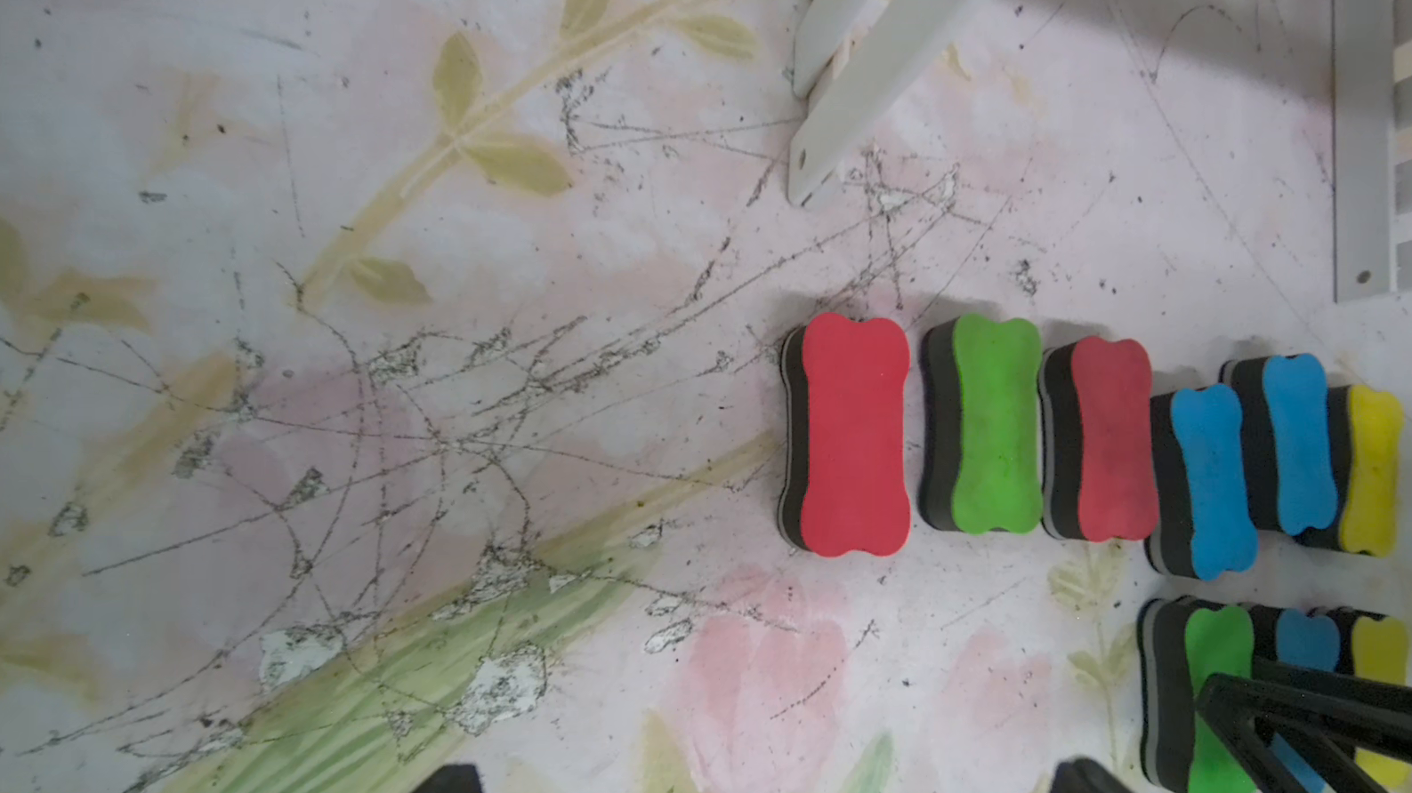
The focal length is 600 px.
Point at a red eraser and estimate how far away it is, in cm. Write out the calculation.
Location: (858, 358)
Edges: (855, 323), (855, 548)
Apparent size = 548 − 323 = 225 px
Real size ≈ 6.7 cm
Distance = focal length × real size / apparent size = 600 × 6.7 / 225 = 17.9 cm
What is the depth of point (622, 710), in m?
0.184
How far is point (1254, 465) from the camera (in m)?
0.256
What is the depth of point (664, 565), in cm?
19.0
